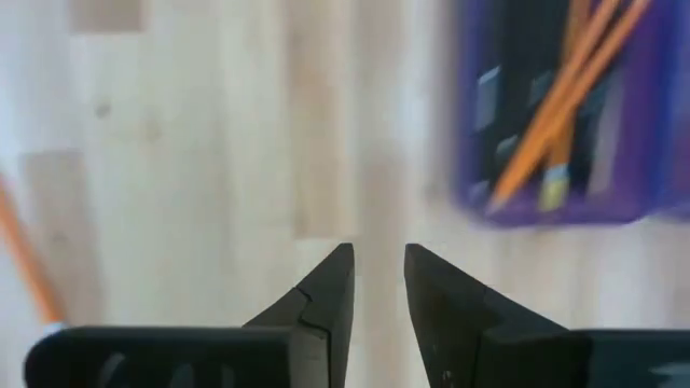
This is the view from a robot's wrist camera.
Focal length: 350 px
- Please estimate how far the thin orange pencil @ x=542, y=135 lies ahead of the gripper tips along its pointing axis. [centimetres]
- 14.2 cm more.
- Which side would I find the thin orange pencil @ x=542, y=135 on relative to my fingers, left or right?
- My answer: right.
